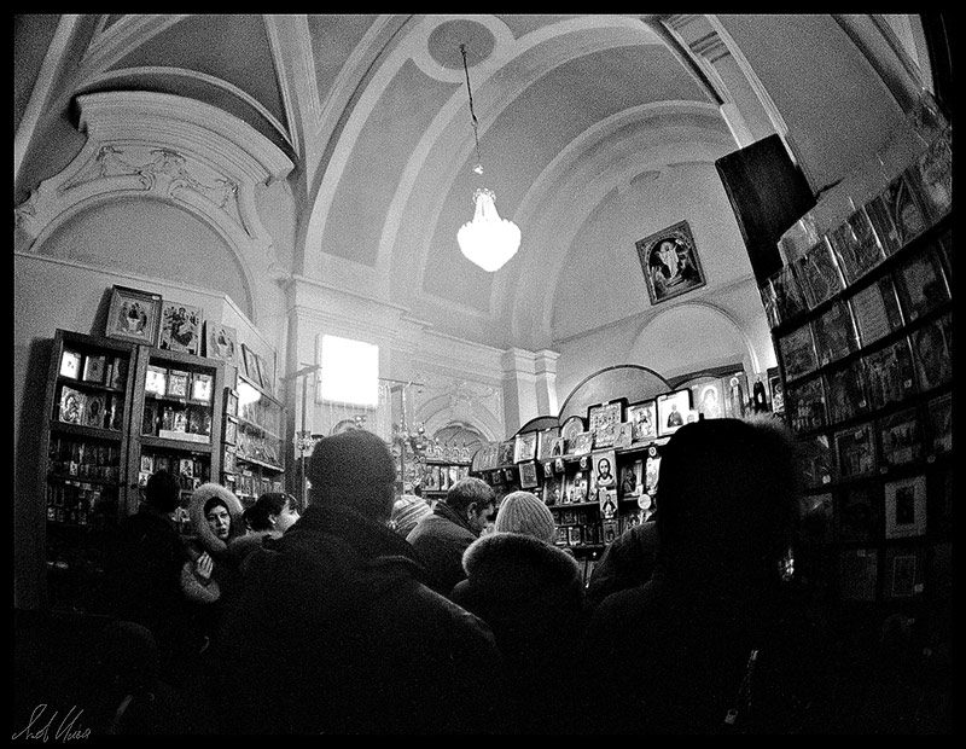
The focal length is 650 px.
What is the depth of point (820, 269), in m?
2.709
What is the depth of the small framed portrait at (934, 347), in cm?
210.7
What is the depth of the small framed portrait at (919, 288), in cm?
216.4
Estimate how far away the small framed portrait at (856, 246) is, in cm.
245.3
